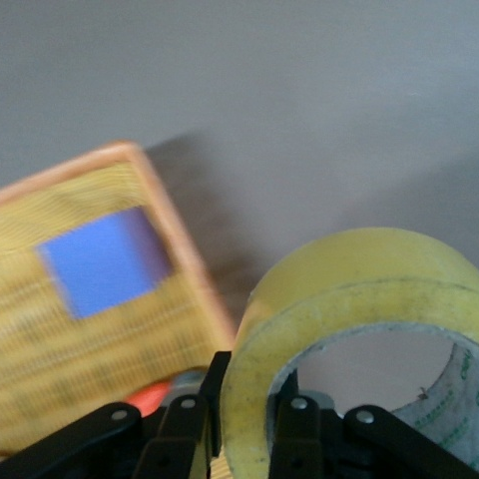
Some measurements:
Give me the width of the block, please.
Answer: Approximately 0.075m.
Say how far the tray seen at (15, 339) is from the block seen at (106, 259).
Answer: I'd say 0.163m.
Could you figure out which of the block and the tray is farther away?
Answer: That would be the tray.
